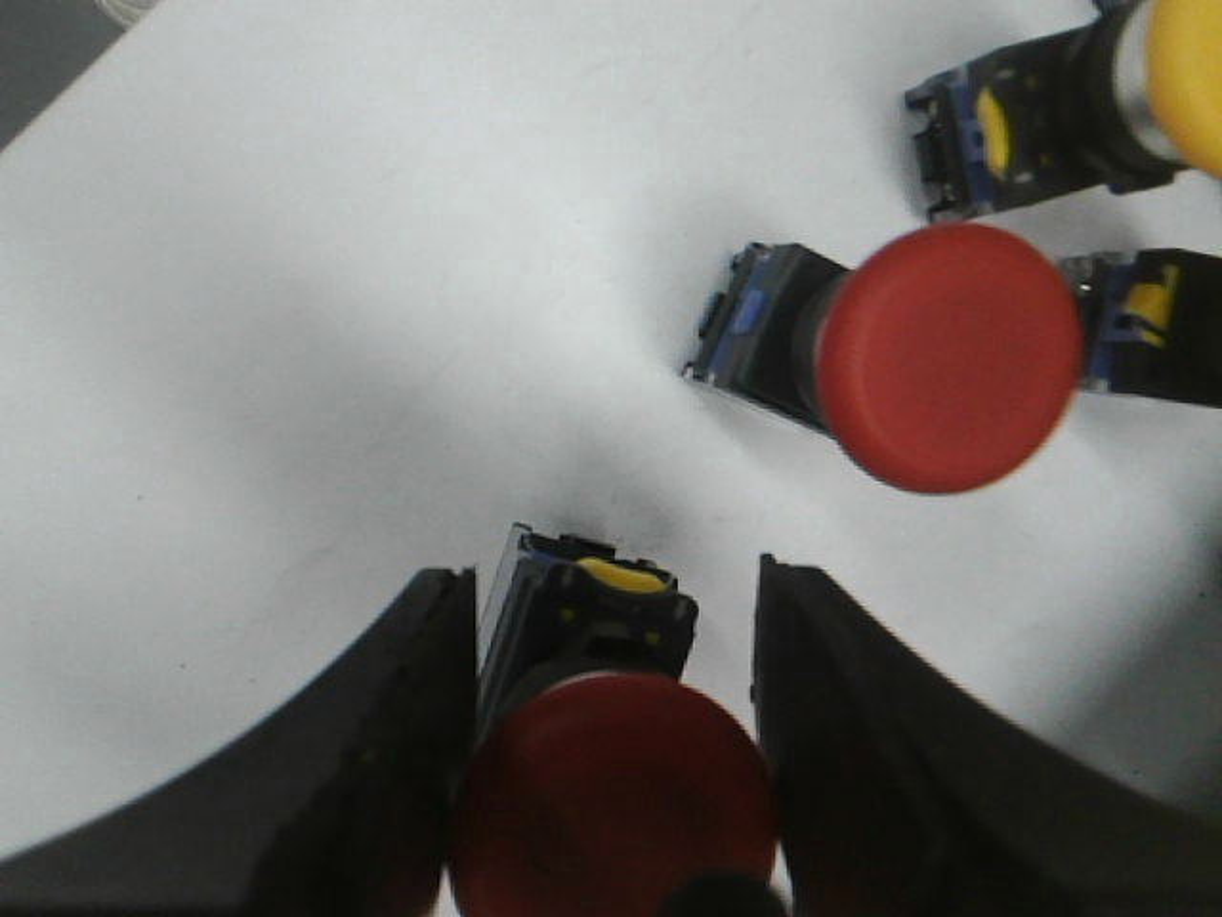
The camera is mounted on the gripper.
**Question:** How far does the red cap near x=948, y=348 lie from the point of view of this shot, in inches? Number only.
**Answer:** 5.1

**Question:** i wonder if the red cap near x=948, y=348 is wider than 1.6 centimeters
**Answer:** Yes.

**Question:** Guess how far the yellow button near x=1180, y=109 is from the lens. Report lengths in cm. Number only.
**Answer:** 13.2

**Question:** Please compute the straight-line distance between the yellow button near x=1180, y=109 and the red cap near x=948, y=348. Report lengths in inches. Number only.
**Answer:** 1.9

